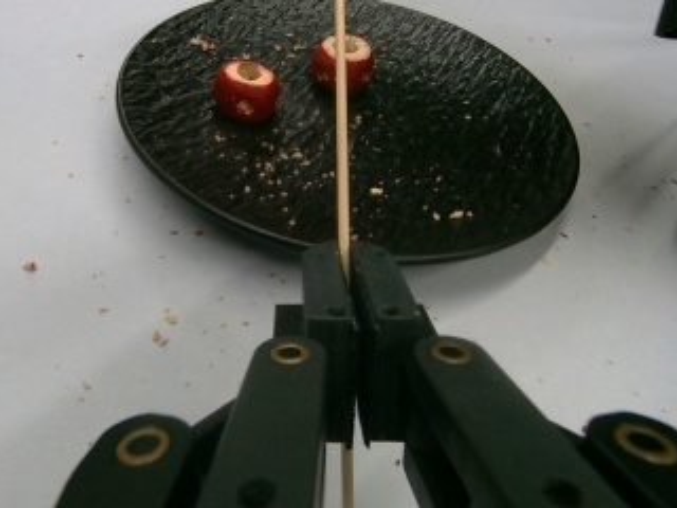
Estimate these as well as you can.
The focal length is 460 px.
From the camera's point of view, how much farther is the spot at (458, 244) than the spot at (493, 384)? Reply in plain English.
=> The distance from the camera to the spot at (458, 244) minus the distance to the spot at (493, 384) comes out to 0.099 m.
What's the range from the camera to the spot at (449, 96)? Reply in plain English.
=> From the viewpoint of this photo, the spot at (449, 96) is 0.249 m away.
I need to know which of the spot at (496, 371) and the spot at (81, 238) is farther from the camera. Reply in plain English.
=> Given the spot at (496, 371) and the spot at (81, 238), the farther one from the lens is the spot at (81, 238).
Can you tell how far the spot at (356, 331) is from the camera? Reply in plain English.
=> The distance between the camera and the spot at (356, 331) comes out to 0.080 m.
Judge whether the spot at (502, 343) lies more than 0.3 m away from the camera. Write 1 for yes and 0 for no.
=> 0
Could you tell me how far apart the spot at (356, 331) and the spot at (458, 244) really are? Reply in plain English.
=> In the real scene, the spot at (356, 331) and the spot at (458, 244) are separated by 0.094 m, point to point.
